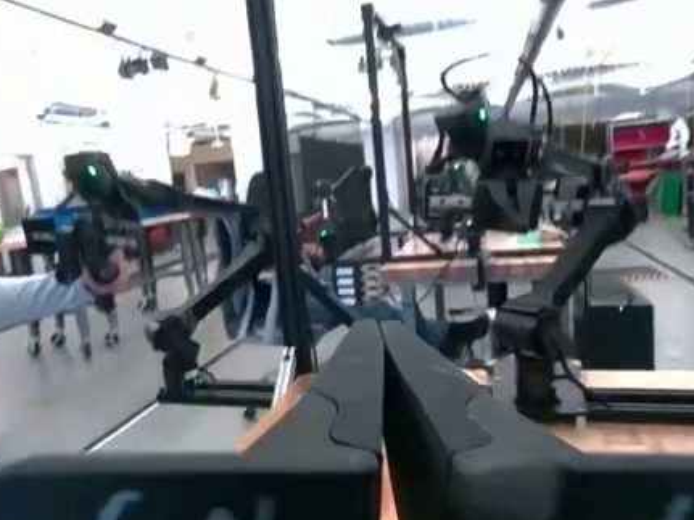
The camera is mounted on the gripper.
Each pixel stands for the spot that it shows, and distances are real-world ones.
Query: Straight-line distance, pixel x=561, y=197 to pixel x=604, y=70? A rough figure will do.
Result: 5.0 m
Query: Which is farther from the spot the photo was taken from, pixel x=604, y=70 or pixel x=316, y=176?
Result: pixel x=604, y=70
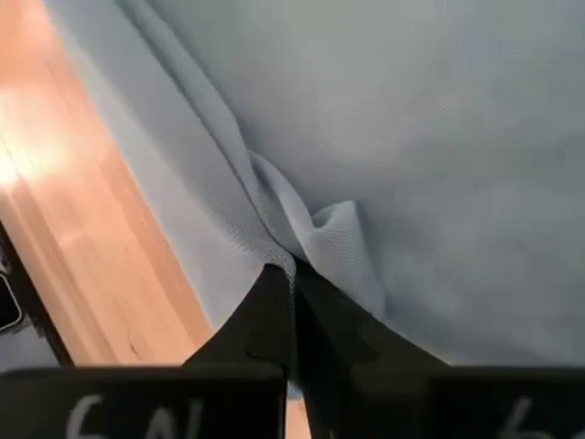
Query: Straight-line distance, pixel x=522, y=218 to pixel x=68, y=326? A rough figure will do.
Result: 0.3 m
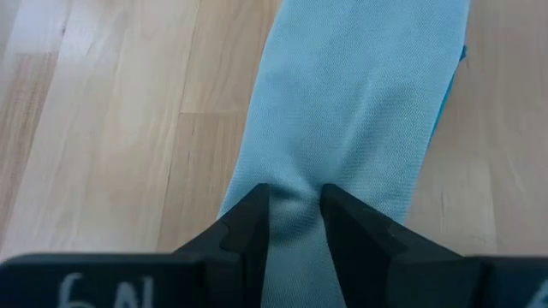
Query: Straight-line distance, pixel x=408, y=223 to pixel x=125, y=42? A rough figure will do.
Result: 0.2 m
